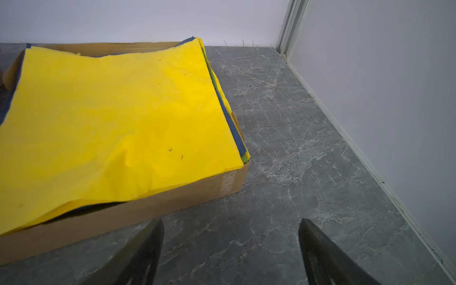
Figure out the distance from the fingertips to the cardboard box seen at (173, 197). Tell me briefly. Estimated at 5.5 centimetres.
